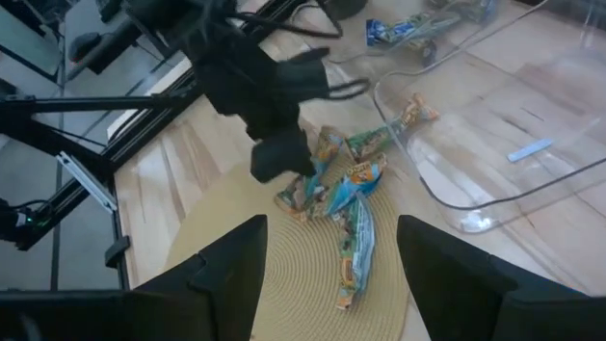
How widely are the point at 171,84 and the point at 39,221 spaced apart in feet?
1.439

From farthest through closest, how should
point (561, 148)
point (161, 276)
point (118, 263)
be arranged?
point (118, 263)
point (561, 148)
point (161, 276)

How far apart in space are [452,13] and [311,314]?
1.519 feet

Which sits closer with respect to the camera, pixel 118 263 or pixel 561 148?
pixel 561 148

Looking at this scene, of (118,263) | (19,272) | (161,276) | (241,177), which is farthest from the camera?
(19,272)

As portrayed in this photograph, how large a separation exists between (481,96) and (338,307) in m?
0.307

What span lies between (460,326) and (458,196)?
30.6 centimetres

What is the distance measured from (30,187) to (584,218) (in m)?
3.666

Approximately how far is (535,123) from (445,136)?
0.301 feet

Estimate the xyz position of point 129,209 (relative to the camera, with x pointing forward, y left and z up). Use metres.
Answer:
(0.613, 0.342, -0.077)

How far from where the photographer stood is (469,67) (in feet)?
1.353

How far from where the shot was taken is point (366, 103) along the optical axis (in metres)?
0.464

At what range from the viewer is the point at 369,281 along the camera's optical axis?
34.4 centimetres

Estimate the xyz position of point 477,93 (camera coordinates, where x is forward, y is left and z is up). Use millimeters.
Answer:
(390, -219, 96)

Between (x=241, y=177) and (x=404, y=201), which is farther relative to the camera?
(x=241, y=177)

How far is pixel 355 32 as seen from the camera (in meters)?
0.548

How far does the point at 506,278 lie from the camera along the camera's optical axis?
6.3 cm

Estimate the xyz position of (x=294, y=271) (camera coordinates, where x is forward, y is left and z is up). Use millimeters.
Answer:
(391, 11, -126)

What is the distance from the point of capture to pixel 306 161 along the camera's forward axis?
38.4cm

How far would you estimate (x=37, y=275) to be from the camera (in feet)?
7.009

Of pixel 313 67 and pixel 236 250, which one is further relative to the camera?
pixel 313 67

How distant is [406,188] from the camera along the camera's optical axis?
1.235ft

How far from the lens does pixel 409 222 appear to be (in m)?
0.099
